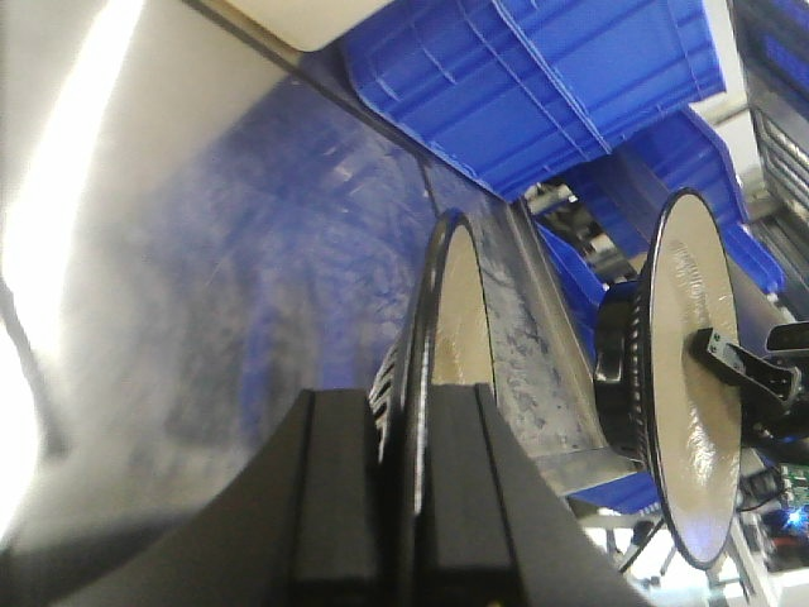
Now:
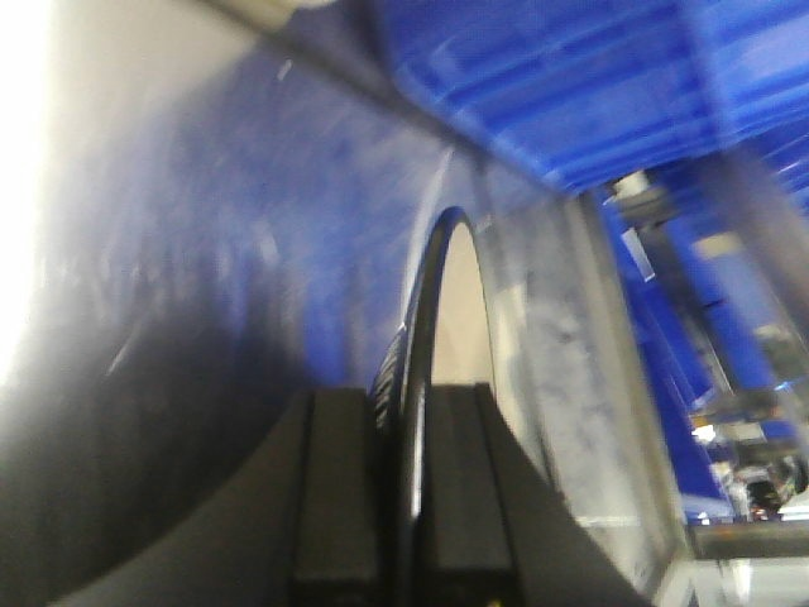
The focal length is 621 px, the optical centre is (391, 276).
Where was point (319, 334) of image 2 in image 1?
[323, 200]
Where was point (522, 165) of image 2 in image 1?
[463, 170]
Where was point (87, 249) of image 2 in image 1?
[219, 129]
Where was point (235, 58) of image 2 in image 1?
[272, 75]
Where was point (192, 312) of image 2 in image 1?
[262, 166]
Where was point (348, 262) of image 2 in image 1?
[338, 177]
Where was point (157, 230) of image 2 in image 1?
[244, 132]
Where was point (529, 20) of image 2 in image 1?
[429, 55]
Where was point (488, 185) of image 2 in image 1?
[435, 175]
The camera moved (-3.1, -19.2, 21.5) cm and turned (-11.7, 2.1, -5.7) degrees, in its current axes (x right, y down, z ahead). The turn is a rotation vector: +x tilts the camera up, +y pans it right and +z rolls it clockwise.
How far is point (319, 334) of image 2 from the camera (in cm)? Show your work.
Same point in image 1: (323, 200)
Lens distortion: small
With the camera's turn undone = (323, 200) rotated by (11.7, -2.1, 5.7) degrees = (311, 58)
Disparity in y = 58 - 334 = -276 px
Pixels from centre = 58 - 276 = -218 px
Depth = (focal length × move down - pixels from centre × move ahead) / disparity = (621 × (-19.2) - (-218) × 21.5) / (-276) = (-11923.2 - (-4687)) / (-276) = -7236.2 / (-276) = 26.2 cm
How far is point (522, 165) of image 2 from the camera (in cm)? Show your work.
Same point in image 1: (463, 170)
Lens distortion: small
With the camera's turn undone = (463, 170) rotated by (11.7, -2.1, 5.7) degrees = (461, 41)
Disparity in y = 41 - 165 = -124 px
Pixels from centre = 41 - 276 = -235 px
Depth = (focal length × move down - pixels from centre × move ahead) / disparity = (621 × (-19.2) - (-235) × 21.5) / (-124) = (-11923.2 - (-5052.5)) / (-124) = -6870.7 / (-124) = 55.4 cm
